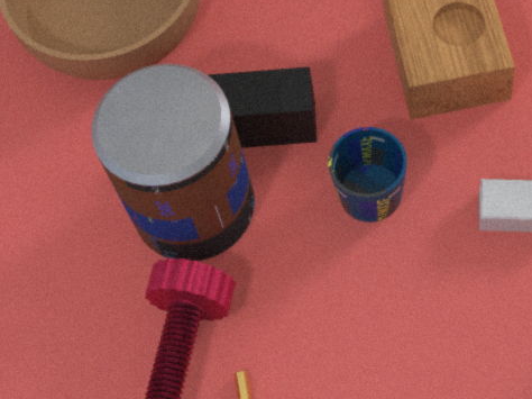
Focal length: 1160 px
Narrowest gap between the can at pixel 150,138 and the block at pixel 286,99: 4 mm
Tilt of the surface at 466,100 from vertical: 0 degrees
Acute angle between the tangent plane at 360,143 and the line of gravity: 5 degrees
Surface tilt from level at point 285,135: 90 degrees
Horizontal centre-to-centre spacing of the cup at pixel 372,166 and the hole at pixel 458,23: 111 mm
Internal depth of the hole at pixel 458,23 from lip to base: 7 mm
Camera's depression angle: 63 degrees
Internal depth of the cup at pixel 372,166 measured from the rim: 37 mm
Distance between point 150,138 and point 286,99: 113 mm
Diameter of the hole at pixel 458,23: 33 mm
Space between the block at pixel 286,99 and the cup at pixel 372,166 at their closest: 27 mm
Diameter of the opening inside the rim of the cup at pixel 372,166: 41 mm
